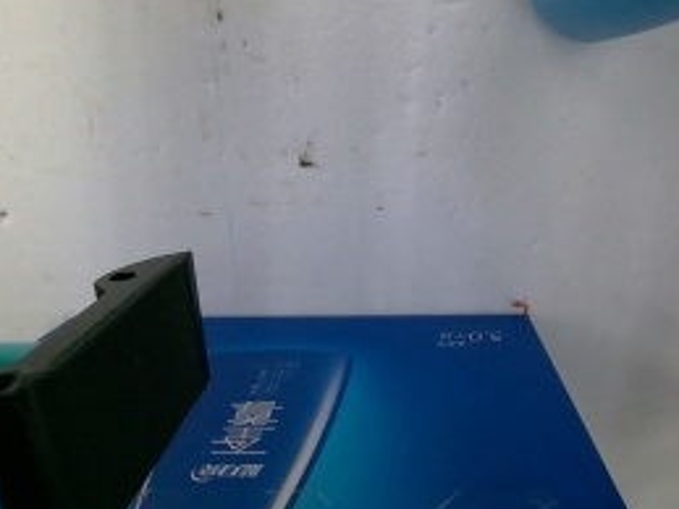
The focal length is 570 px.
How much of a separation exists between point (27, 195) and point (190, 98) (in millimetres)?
97

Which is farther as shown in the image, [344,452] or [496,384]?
[496,384]

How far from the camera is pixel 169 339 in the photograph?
3.63 inches

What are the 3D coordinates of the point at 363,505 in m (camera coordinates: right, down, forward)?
(0.007, 0.074, 0.168)

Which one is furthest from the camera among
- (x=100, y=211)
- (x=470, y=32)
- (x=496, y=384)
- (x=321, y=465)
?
(x=100, y=211)

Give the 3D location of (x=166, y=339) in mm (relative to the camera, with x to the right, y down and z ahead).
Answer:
(-26, 13, 92)

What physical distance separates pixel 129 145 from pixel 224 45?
0.068 metres

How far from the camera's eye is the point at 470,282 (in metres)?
0.296

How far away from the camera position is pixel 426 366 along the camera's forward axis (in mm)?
247

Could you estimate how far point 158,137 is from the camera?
0.292 metres

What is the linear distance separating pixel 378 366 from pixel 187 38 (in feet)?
0.572

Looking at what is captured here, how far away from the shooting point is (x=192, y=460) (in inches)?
7.66

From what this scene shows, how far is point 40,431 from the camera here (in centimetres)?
6.6

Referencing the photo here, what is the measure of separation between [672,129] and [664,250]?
63 mm

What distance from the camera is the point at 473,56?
10.42 inches

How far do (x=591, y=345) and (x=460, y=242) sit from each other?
0.096 metres

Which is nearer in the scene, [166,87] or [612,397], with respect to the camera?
[166,87]

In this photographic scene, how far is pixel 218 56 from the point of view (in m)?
0.278

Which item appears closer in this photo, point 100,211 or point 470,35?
point 470,35

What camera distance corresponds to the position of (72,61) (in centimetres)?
28.6

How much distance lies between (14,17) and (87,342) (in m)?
0.266

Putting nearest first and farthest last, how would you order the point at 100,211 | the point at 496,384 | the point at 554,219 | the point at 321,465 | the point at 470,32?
the point at 321,465 → the point at 496,384 → the point at 470,32 → the point at 554,219 → the point at 100,211

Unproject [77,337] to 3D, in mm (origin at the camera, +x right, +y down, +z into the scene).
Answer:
(-31, 10, 74)
